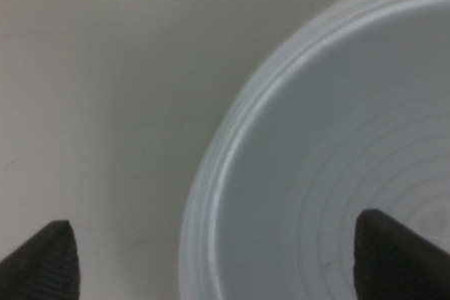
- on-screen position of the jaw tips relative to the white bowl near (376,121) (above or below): below
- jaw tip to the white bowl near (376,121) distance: 0.070 m
